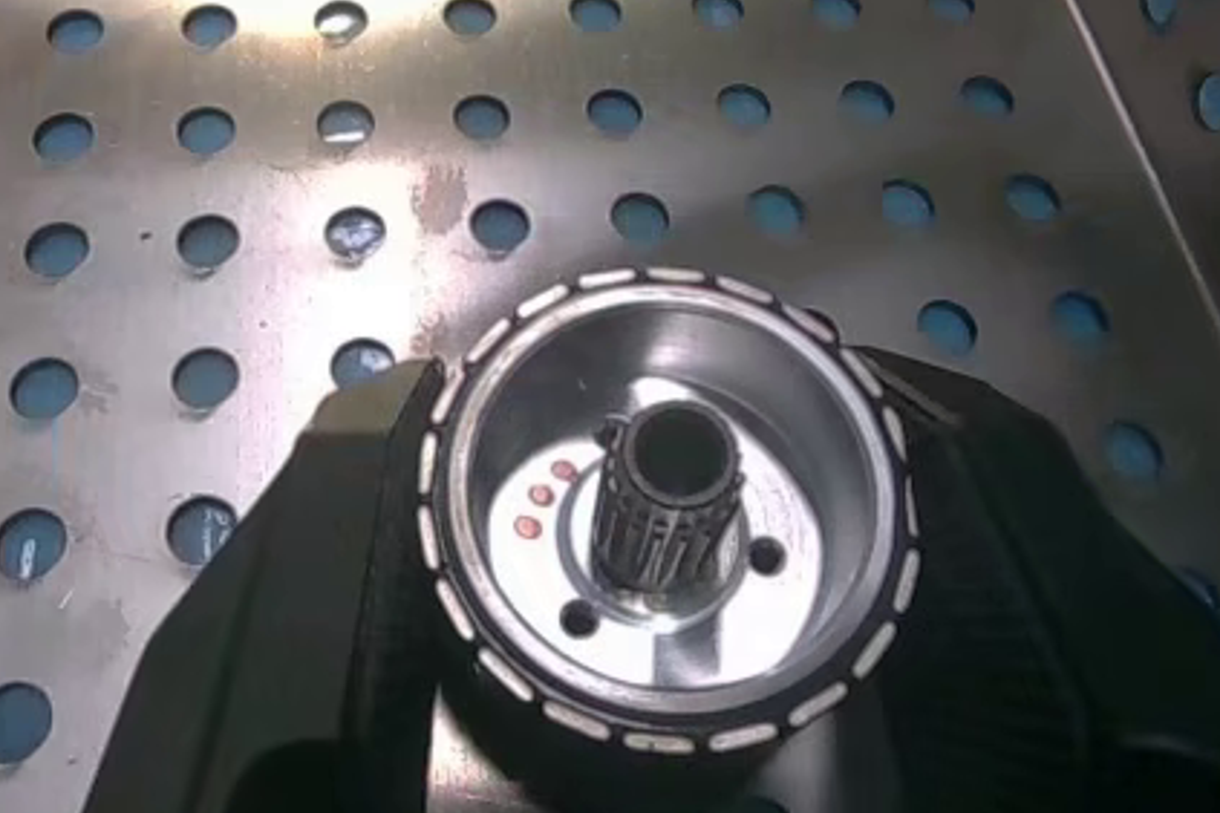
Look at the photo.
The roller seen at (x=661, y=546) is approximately 37mm in width.
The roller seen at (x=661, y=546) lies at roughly 85mm from the camera.
